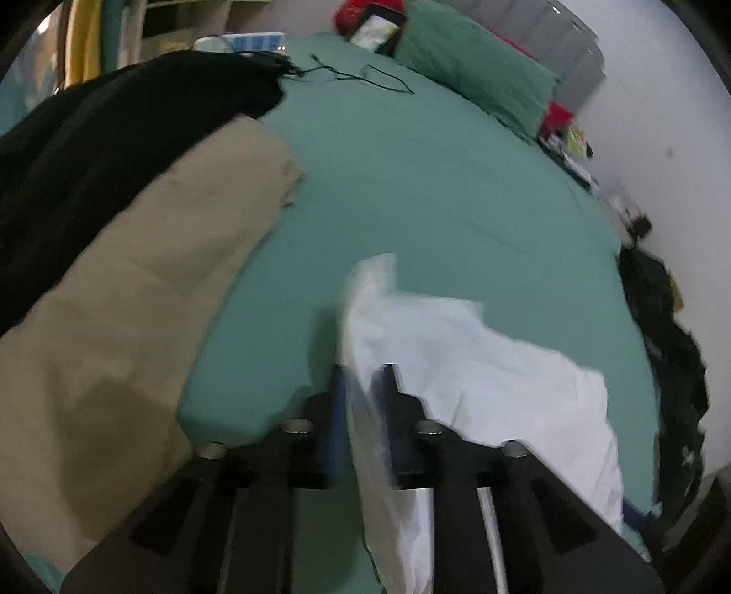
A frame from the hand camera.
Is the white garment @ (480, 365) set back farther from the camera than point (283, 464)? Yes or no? yes
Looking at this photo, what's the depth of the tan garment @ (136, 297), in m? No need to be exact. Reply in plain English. Close to 0.09 meters.
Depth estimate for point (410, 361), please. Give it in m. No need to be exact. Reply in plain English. About 0.17 meters from the camera.
